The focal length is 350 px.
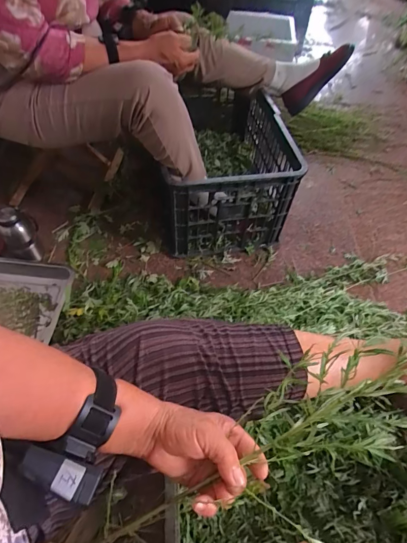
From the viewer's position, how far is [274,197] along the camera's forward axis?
0.847 m

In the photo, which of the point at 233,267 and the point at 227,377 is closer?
the point at 227,377

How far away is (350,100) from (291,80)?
1.929 ft

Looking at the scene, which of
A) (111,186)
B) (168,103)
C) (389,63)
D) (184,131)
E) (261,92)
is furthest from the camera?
(389,63)

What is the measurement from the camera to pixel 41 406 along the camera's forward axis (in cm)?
29.7

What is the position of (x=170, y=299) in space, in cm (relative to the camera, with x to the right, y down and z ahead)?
(-7.8, 6.7, 83.1)

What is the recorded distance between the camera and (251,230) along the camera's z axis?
3.123ft

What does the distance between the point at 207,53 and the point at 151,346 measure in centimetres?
77.2

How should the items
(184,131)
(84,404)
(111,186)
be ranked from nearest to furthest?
1. (84,404)
2. (184,131)
3. (111,186)

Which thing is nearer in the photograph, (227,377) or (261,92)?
(227,377)

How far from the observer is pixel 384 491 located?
1.916 ft

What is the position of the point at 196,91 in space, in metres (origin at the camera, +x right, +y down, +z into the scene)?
(-0.021, -0.530, 1.026)

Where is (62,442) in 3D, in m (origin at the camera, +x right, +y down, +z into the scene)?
(-0.127, 0.154, 0.314)

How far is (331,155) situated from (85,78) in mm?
918

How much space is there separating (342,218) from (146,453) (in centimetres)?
96.4

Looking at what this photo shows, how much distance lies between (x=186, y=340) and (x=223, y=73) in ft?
2.644

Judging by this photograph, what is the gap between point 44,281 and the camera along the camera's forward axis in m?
0.912

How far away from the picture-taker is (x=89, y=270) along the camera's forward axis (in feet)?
3.156

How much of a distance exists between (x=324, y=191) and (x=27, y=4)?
36.03 inches

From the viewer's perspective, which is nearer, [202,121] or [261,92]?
[261,92]

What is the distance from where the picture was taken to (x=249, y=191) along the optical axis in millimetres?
809

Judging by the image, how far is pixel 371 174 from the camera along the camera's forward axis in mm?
1205

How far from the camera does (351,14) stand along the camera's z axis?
1.958 m
